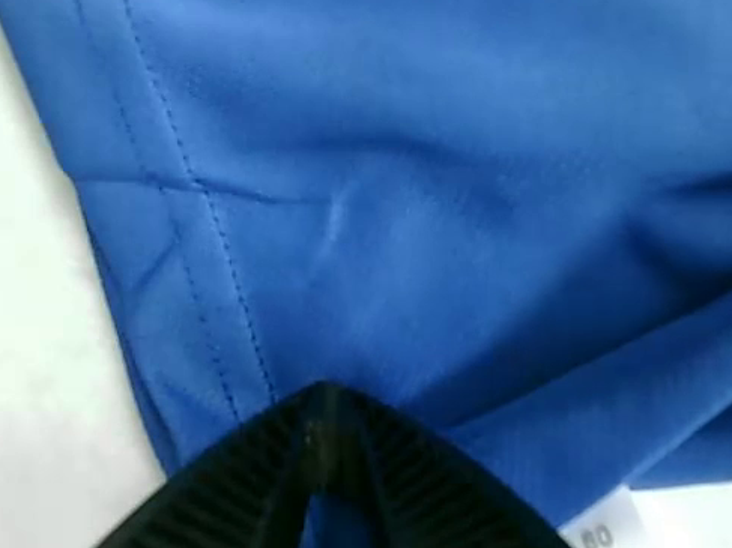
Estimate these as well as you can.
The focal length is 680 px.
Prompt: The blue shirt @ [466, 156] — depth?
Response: 121 millimetres

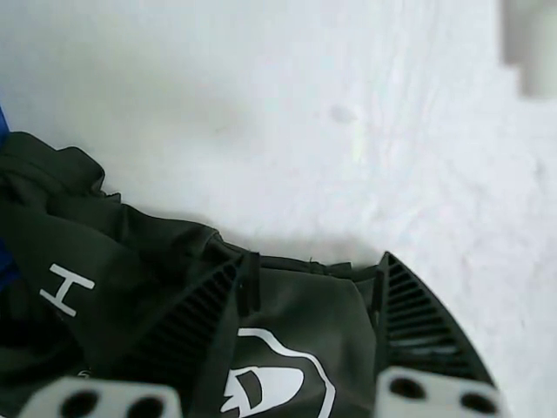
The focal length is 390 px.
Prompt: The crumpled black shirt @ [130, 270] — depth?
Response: 196 millimetres

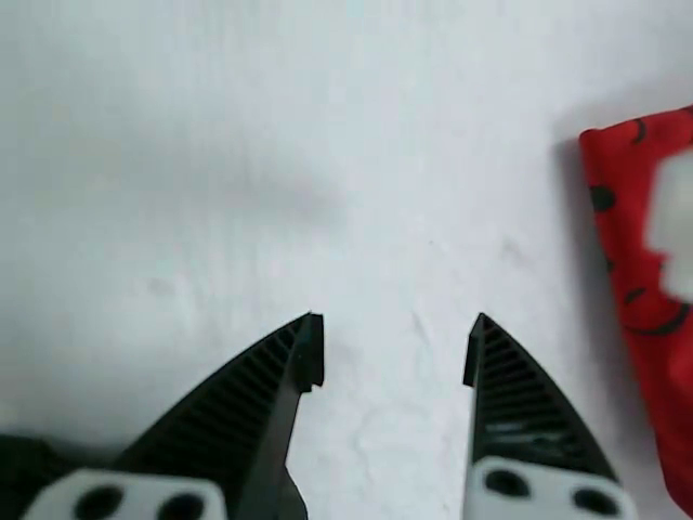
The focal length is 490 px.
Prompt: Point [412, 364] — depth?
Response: 189 millimetres

